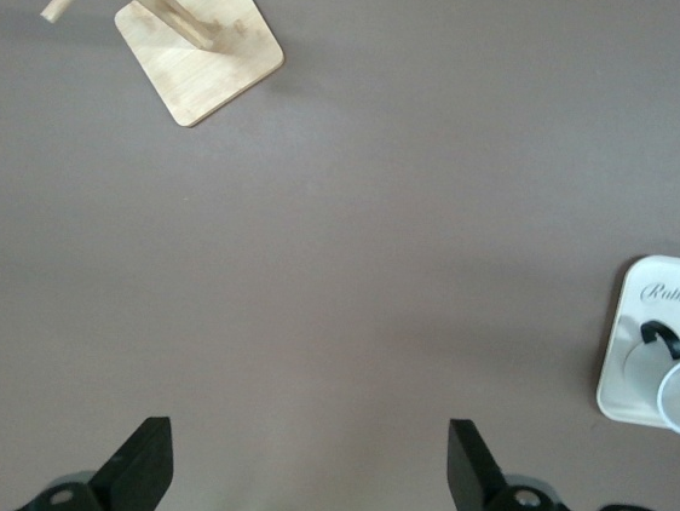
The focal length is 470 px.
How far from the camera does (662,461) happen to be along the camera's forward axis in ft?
2.05

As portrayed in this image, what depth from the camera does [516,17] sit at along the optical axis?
0.56m

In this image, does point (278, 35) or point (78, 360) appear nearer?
point (278, 35)

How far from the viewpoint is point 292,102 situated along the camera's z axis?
594 millimetres

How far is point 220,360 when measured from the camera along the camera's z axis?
64.7 centimetres

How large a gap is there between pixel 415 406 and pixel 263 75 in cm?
47.5

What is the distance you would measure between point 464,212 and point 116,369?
52.6 centimetres

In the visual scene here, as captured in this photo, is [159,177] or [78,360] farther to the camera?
[78,360]

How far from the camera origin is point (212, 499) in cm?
67.6

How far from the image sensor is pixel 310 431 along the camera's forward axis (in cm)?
65.1

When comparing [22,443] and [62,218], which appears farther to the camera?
[22,443]

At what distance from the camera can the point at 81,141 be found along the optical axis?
61.9cm

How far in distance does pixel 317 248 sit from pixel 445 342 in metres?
0.21

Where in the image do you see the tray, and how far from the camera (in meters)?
(634, 329), 0.601 meters

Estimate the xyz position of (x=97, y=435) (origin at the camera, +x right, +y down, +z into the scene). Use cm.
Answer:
(-35.6, 26.4, 67.6)

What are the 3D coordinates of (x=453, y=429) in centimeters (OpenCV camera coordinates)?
(3.5, 5.4, 14.4)

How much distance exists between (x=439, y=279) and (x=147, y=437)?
20.21 inches

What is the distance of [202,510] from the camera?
67.9 centimetres
